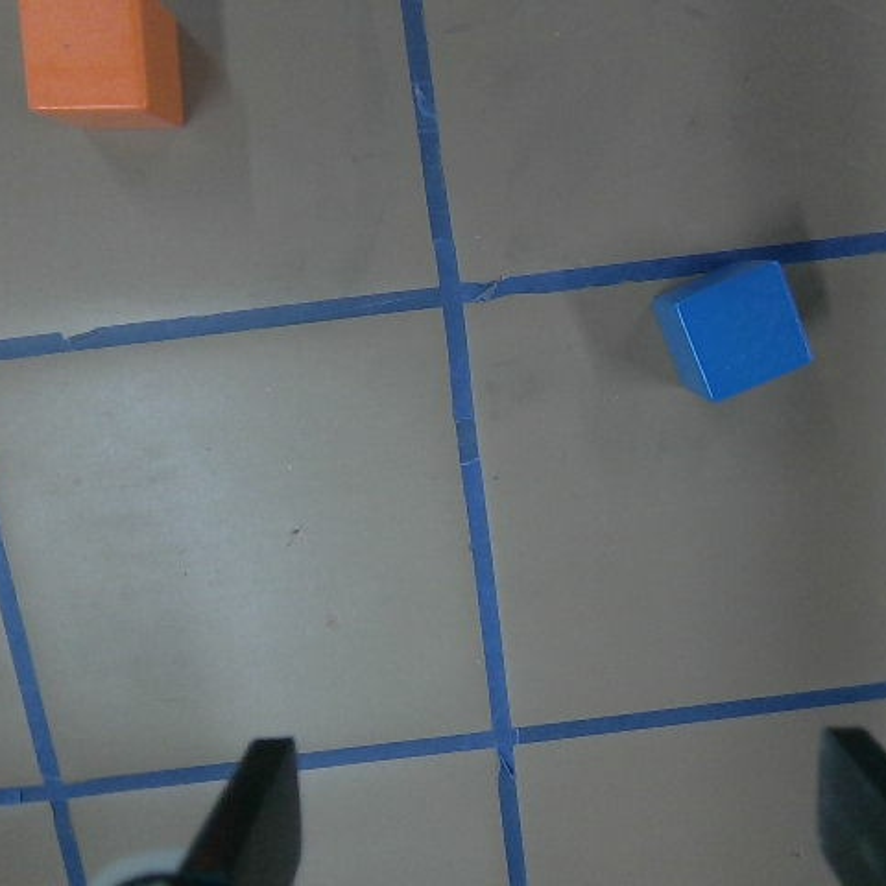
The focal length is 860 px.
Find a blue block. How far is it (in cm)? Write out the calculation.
Location: (733, 331)
Endpoints: (672, 353), (795, 307)
Size in pixels = √((795 - 672)² + (353 - 307)²) = 131 px
Real size ≈ 5.8 cm
Depth = focal length · real size / size in pixels = 860 · 5.8 / 131 = 38.1 cm
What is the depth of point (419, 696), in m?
0.462
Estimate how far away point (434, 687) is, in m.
0.461
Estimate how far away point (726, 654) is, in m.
0.462
